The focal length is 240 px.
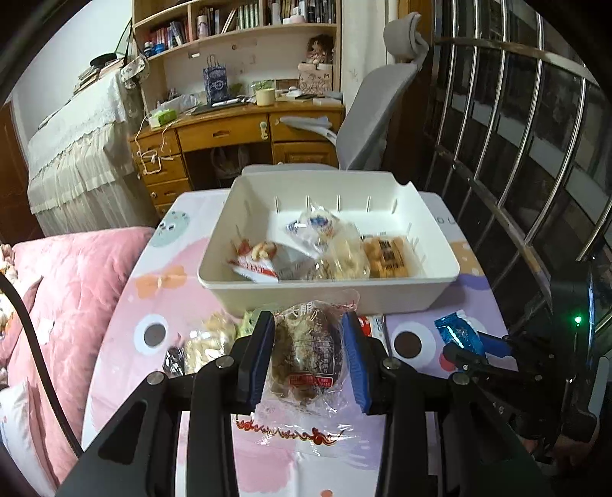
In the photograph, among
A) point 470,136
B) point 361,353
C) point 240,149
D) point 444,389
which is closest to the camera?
point 444,389

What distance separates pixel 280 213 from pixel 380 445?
41.8 centimetres

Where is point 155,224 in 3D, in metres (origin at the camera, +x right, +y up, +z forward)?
(-1.038, 0.240, 1.394)

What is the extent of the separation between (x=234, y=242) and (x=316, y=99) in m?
0.988

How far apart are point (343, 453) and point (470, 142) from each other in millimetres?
710

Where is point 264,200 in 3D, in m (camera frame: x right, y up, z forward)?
(-0.076, 0.113, 0.439)

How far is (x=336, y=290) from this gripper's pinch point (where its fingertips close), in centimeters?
12.0

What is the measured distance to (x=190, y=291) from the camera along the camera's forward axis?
339 mm

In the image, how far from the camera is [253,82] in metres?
1.189

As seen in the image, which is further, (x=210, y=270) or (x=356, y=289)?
(x=210, y=270)

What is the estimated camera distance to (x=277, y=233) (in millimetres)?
418

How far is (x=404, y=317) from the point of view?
0.299 metres

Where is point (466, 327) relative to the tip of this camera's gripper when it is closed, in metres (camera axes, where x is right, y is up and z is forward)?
(0.165, -0.034, 0.061)

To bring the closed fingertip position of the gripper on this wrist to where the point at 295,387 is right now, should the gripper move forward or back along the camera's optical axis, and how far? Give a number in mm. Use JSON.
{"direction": "back", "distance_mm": 30}

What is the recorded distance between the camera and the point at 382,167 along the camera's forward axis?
844 millimetres

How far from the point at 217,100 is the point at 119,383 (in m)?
1.468

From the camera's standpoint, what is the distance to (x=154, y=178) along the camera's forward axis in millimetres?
1127

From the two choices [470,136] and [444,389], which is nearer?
[444,389]

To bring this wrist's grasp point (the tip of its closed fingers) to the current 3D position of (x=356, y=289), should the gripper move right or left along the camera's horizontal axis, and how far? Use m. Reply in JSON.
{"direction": "right", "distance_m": 0.056}

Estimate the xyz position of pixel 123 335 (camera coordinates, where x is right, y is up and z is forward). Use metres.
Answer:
(-0.289, -0.121, 0.281)

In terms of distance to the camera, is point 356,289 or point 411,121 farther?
point 411,121

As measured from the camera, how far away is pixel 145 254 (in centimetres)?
39.9

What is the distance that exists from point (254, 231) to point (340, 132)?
67.5cm

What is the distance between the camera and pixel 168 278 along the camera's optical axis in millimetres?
358

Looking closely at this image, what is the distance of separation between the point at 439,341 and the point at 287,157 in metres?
1.072

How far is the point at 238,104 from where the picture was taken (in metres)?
0.991

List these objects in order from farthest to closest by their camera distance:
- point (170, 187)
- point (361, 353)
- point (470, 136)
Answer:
point (170, 187)
point (470, 136)
point (361, 353)
